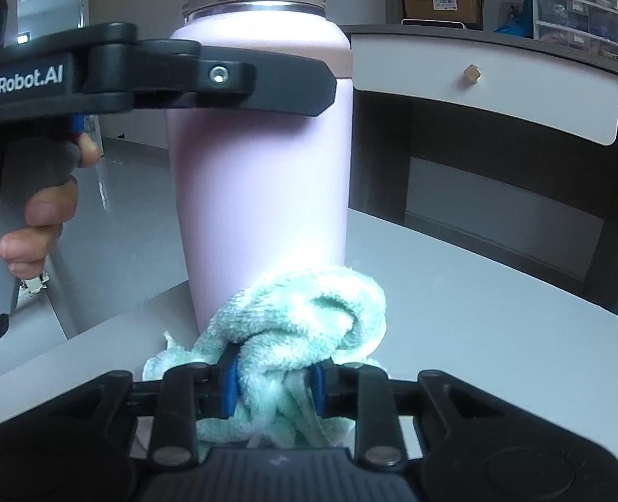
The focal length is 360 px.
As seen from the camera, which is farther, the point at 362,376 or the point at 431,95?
the point at 431,95

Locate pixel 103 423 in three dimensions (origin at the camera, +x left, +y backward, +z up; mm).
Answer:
(40, -57, -34)

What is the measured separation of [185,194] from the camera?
145 mm

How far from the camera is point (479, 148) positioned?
1.13 metres

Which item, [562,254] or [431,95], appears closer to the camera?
[431,95]

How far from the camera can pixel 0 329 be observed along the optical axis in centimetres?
13.6

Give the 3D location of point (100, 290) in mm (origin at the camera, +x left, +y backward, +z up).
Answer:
(845, -1299, -157)

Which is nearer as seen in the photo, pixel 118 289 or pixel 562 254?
pixel 562 254

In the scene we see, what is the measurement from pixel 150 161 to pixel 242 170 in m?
2.94

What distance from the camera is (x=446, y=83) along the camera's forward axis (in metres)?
0.61

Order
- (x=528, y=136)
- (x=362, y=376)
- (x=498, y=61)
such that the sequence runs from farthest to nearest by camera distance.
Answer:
(x=528, y=136), (x=498, y=61), (x=362, y=376)

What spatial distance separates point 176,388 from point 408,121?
4.369 ft

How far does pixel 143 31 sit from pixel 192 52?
9.260 feet

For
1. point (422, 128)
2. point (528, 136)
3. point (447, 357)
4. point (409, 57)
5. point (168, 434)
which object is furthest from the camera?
point (422, 128)

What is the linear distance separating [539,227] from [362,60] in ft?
2.76

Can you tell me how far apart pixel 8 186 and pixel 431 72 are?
70.9 cm

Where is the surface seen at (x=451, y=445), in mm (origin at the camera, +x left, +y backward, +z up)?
(-26, -55, -34)

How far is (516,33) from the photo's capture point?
0.73 meters

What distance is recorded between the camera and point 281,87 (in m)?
0.10

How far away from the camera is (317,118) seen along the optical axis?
0.431 feet

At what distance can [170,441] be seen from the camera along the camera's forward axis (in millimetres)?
57

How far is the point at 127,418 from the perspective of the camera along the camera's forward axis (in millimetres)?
69

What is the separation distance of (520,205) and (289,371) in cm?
125.4
